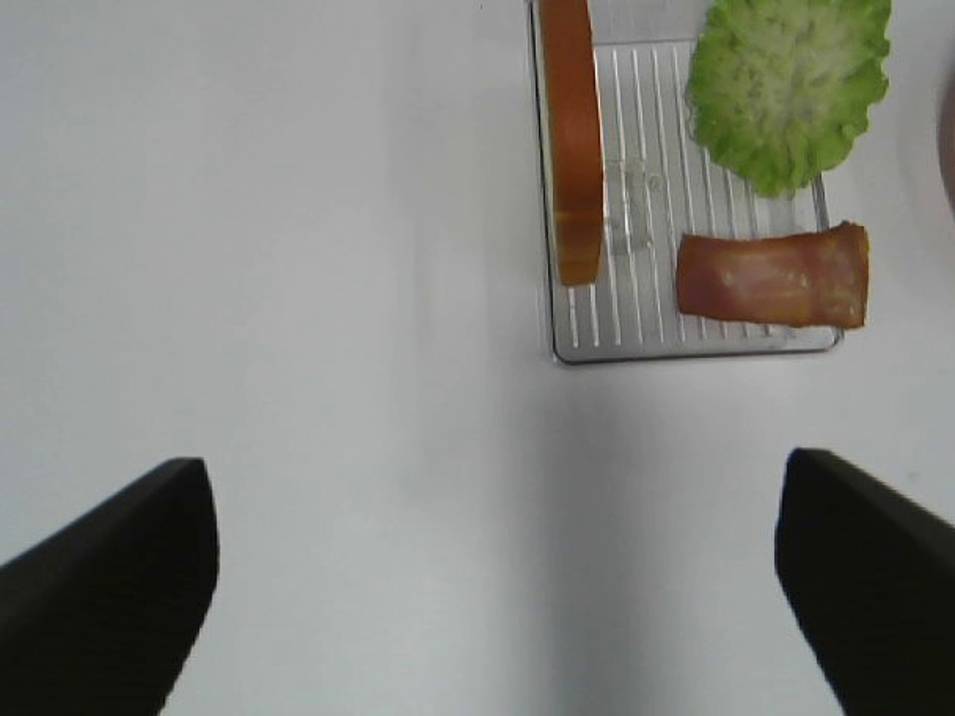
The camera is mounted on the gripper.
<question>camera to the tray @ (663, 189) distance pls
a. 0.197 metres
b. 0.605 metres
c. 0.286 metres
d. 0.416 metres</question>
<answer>d</answer>
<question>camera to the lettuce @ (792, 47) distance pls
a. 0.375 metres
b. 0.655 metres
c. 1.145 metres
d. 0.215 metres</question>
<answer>a</answer>
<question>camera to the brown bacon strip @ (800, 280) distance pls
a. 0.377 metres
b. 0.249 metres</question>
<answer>a</answer>
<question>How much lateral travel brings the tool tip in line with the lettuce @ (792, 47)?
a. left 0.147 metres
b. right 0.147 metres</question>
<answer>b</answer>
